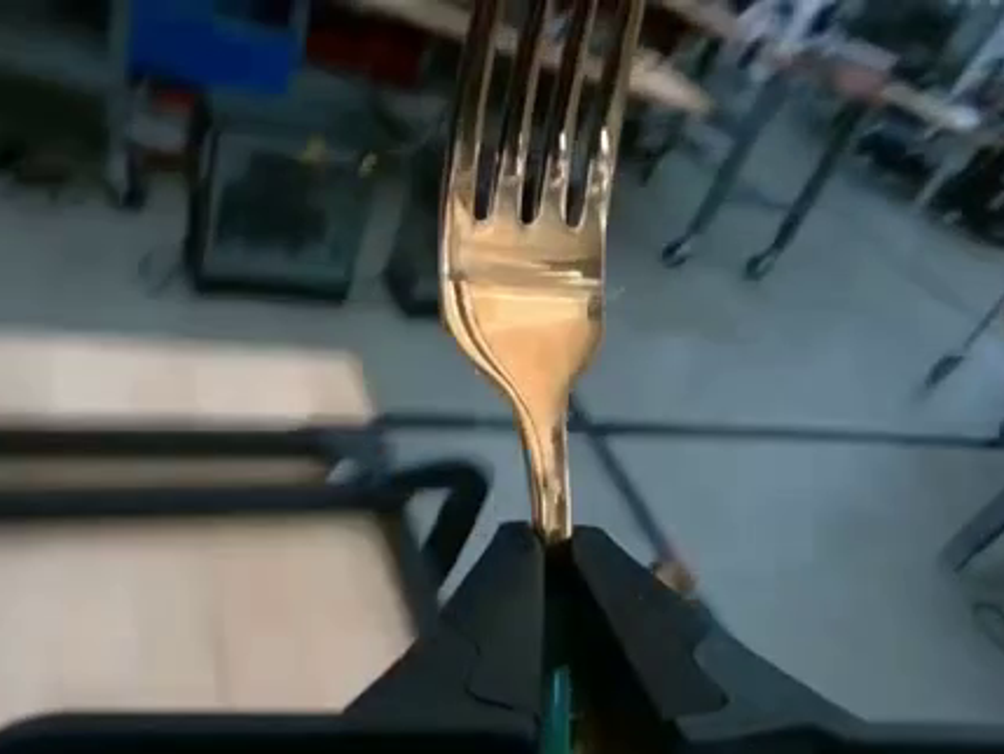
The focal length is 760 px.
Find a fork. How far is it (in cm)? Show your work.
Pixel: (518, 242)
Endpoints: (440, 254), (602, 274)
Span in pixels = sqrt((602 - 440)**2 + (274 - 254)**2) = 163 px
Real span ~ 2.5 cm
Distance = focal length * real span / span in pixels = 760 * 2.5 / 163 = 11.7 cm
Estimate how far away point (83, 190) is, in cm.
241.2
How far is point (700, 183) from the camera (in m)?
4.58
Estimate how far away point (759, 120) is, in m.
3.22
